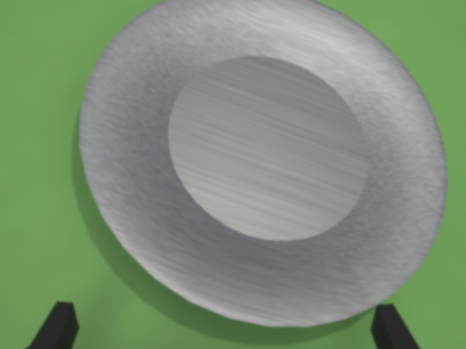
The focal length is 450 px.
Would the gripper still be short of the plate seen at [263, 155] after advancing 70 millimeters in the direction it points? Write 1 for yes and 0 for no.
1
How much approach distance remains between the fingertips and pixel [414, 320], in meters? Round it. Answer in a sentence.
Only counting the approach direction, pixel [414, 320] is forward of the fingertip plane by 0.05 meters.
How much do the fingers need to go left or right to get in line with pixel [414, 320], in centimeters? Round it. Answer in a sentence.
Laterally, pixel [414, 320] lies away from the gripper tips by 8 centimeters right.
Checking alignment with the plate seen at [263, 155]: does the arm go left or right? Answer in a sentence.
To center on the plate seen at [263, 155], the arm must translate right.
